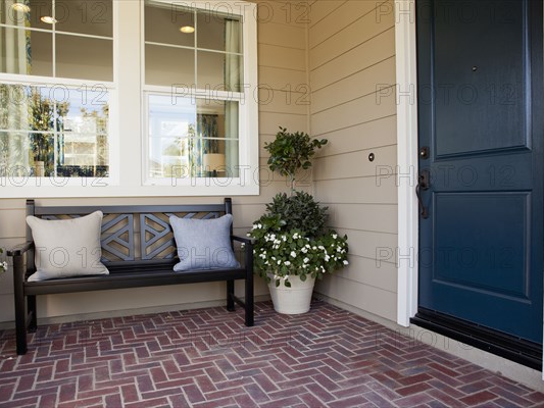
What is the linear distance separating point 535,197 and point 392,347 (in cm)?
127

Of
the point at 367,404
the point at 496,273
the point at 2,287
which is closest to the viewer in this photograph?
the point at 367,404

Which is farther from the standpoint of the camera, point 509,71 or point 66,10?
point 66,10

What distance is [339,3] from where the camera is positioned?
365cm

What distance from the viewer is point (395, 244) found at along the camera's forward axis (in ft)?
9.94

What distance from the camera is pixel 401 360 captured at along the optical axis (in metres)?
2.53

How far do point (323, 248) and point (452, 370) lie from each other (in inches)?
52.4

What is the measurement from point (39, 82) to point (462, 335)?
11.6 ft

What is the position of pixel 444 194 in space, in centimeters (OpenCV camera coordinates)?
(112, -6, 273)

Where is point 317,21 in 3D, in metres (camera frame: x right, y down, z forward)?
(0.44, -1.74, 4.00)

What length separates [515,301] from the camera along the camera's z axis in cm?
229

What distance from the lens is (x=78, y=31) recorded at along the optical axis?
3.40 metres

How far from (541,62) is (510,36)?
10.1 inches

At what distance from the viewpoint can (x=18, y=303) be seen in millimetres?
2656

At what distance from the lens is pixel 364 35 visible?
3323mm

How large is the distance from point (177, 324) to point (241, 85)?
87.1 inches

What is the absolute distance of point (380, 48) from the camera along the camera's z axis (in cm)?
316

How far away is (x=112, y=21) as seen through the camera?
3473 mm

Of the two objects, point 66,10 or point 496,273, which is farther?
point 66,10

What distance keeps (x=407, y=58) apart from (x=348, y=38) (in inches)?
31.3

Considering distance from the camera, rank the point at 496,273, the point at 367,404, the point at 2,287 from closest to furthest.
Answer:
the point at 367,404, the point at 496,273, the point at 2,287

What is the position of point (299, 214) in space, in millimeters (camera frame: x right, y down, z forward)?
(234, 91, 3555)

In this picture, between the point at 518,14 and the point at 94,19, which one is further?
the point at 94,19
